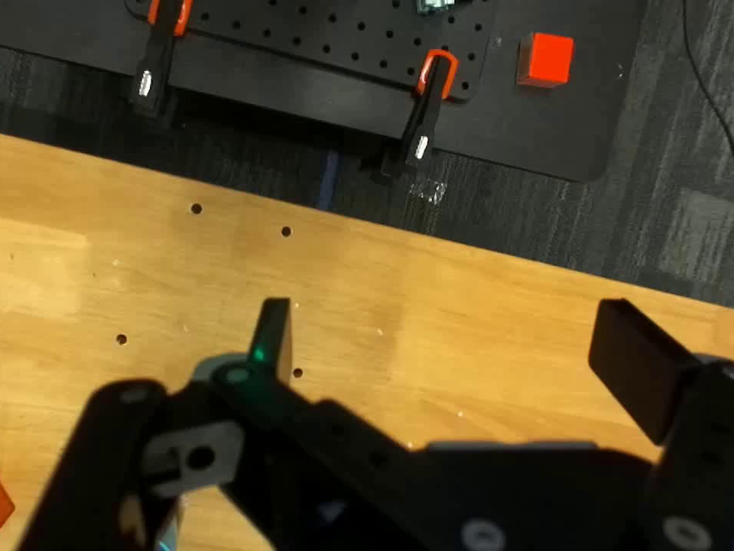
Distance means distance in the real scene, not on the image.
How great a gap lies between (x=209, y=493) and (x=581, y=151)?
18.77 inches

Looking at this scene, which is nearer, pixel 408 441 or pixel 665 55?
pixel 408 441

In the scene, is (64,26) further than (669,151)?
No

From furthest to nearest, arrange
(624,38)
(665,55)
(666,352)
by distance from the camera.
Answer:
(665,55), (624,38), (666,352)

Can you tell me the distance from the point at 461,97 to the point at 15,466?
518mm

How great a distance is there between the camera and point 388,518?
73 mm

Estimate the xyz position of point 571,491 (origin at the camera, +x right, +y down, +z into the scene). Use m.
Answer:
(0.031, 0.033, 0.087)

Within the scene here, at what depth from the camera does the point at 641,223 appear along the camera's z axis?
1.421 m

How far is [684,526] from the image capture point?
71mm

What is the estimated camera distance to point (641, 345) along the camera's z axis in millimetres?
139

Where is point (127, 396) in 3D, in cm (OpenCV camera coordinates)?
(-4.4, 2.2, 10.1)

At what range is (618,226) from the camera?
4.625ft

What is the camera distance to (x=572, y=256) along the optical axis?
1.396 m

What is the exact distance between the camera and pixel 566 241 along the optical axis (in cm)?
138.8

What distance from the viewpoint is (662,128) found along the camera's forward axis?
1404 mm

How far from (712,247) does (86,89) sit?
5.022 feet

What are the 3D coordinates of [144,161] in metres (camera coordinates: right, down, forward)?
(-0.479, -0.244, 1.189)

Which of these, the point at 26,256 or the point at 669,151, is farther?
the point at 669,151

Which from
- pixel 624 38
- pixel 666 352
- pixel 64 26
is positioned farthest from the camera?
pixel 624 38

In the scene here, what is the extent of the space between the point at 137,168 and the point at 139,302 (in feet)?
0.386

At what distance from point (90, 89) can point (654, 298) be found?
1.123 metres

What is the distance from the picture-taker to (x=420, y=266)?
53.3 cm

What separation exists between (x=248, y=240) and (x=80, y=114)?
2.875 feet
